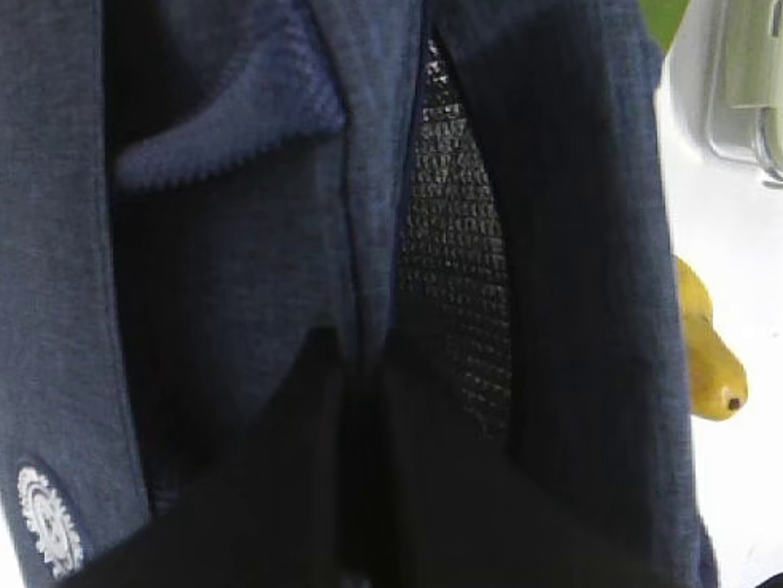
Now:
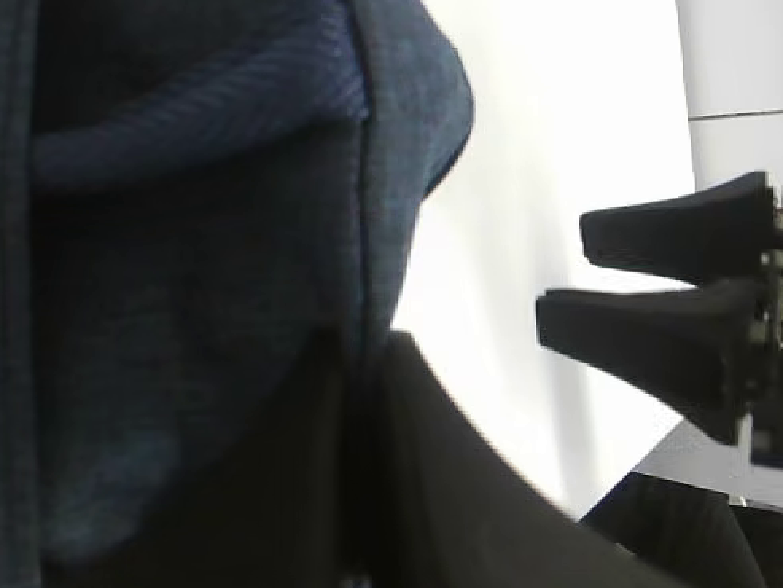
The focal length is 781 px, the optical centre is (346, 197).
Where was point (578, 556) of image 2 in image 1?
on the gripper
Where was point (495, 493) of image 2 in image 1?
on the gripper
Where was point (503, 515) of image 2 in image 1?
on the gripper
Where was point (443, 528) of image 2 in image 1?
on the gripper
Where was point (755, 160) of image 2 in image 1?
out of view
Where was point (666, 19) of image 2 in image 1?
out of view
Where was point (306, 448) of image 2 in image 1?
on the gripper
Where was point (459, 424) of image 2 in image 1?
on the gripper
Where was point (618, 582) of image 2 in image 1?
on the gripper
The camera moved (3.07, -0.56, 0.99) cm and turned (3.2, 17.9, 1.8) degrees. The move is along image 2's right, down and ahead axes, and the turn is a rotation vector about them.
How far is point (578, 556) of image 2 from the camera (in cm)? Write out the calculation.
In image 1: it moves with the camera, so can't triangulate
Depth ≈ 6.3 cm
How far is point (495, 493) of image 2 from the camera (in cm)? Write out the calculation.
In image 1: it moves with the camera, so can't triangulate
Depth ≈ 7.5 cm
